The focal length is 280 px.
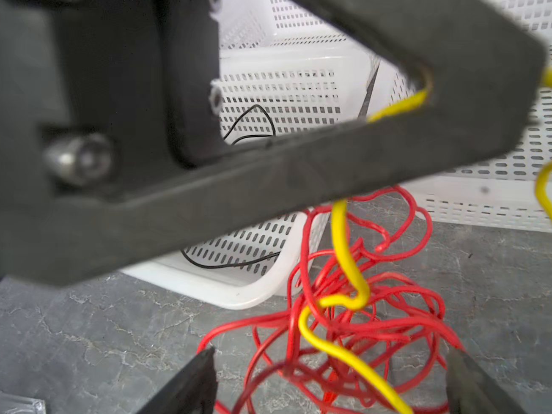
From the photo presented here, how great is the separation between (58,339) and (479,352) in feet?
1.499

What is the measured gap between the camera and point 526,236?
0.215m

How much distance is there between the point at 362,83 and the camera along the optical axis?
0.271 m

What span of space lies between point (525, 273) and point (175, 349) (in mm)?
335

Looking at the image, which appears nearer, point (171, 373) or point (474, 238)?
point (474, 238)

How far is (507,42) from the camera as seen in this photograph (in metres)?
0.032

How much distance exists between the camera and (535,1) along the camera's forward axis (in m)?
0.292

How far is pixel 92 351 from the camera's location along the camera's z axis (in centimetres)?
36.5

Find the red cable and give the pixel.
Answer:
(358, 324)

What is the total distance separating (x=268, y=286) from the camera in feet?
0.601

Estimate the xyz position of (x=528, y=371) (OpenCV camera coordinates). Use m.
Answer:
(0.180, 0.111, 0.173)

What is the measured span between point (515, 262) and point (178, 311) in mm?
339

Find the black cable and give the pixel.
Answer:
(257, 106)

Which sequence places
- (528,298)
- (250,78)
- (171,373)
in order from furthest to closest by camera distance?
(250,78), (171,373), (528,298)

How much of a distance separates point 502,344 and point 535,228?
0.305ft

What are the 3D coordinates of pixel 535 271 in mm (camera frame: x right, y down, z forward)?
(214, 50, 199)

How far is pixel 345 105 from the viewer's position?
322 mm

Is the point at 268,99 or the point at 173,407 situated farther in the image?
the point at 268,99

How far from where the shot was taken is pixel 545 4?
28.8 centimetres
